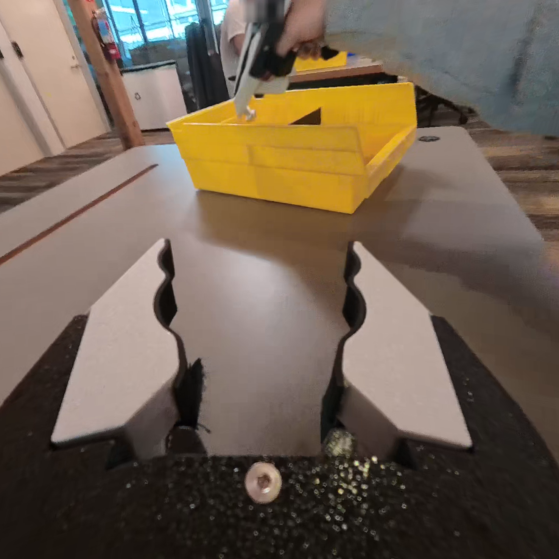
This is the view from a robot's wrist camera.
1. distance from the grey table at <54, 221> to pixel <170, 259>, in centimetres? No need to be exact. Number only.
45
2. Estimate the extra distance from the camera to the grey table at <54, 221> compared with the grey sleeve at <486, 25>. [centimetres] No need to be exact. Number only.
20
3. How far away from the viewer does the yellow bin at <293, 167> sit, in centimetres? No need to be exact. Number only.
36
